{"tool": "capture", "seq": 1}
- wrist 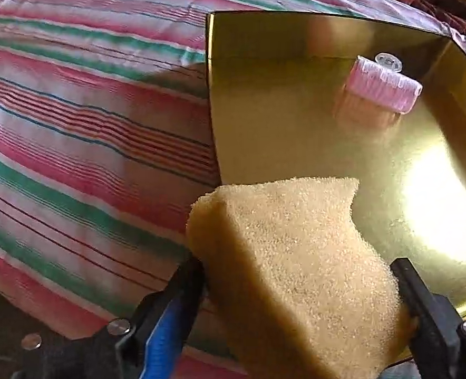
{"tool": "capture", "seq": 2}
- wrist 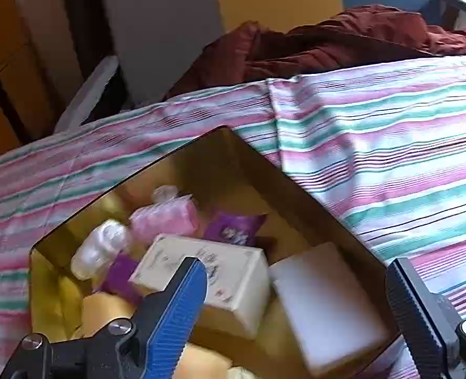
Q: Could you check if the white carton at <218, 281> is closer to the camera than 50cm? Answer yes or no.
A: yes
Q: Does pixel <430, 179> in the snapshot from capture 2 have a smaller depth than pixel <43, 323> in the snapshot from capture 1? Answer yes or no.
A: no
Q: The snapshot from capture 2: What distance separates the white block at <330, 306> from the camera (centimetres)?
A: approx. 21.0cm
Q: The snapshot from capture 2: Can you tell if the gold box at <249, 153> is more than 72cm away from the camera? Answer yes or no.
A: no
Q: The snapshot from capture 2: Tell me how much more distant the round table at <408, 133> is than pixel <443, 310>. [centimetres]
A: approx. 26.9cm
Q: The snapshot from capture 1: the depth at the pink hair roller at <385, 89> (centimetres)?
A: approx. 25.1cm
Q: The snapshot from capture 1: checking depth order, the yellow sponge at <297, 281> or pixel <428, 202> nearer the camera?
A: the yellow sponge at <297, 281>
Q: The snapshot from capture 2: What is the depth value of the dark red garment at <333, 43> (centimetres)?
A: approx. 56.7cm
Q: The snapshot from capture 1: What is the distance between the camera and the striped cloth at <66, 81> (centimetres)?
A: approx. 26.8cm
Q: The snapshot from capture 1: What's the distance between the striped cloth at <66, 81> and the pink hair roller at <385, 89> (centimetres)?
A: approx. 29.5cm
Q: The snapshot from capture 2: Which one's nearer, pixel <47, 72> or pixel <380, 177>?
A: pixel <380, 177>
